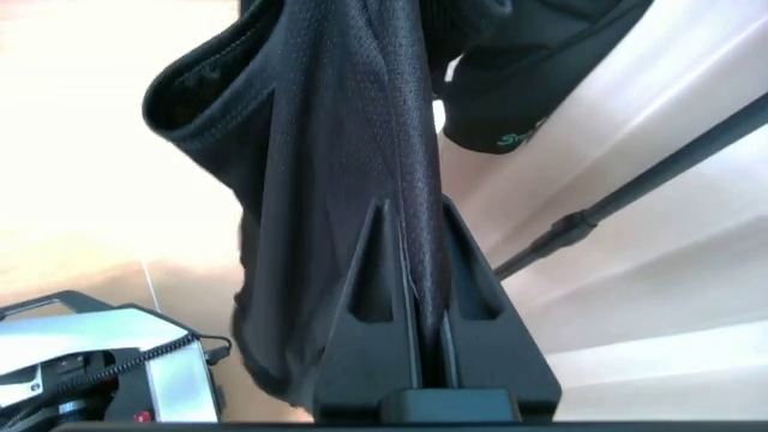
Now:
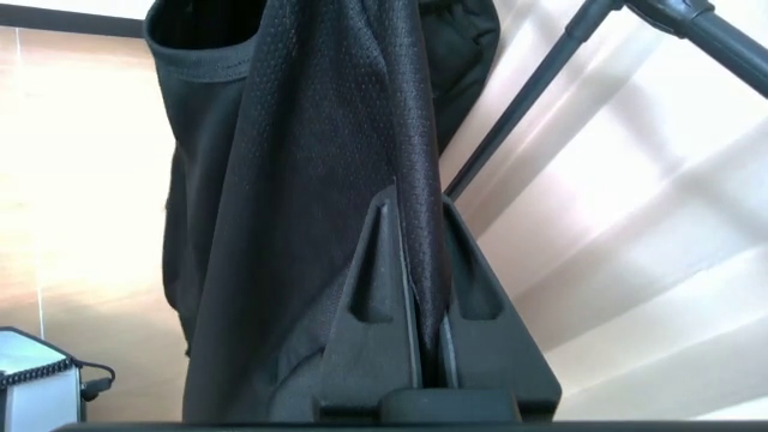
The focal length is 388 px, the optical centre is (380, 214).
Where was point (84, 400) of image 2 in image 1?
[209, 365]
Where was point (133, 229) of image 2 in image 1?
[212, 186]
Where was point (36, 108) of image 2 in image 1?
[93, 62]
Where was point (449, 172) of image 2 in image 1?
[574, 117]
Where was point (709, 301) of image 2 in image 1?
out of view
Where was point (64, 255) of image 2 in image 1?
[155, 218]
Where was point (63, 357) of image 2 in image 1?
[185, 332]
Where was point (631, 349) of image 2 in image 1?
out of view
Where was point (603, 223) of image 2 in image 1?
out of view
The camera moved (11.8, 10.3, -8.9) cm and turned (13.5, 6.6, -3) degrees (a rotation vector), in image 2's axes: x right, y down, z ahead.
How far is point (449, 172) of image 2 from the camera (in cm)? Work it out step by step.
Same point in image 1: (574, 117)
Lens distortion: small
Corrected for the turn = (574, 117) rotated by (-13.5, -6.6, 3) degrees = (519, 221)
Disparity in x = 519 − 449 = 70 px
Pixels from centre = 519 − 380 = 139 px
Depth = (focal length × move right − pixels from centre × move ahead) / disparity = (388 × 11.8 − 139 × (-8.9)) / 70 = (4578.4 − (-1237.1)) / 70 = 5815.5 / 70 = 83.1 cm
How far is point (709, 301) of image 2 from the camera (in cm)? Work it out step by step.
Same point in image 1: out of view, so can't triangulate
Depth ≈ 48.5 cm
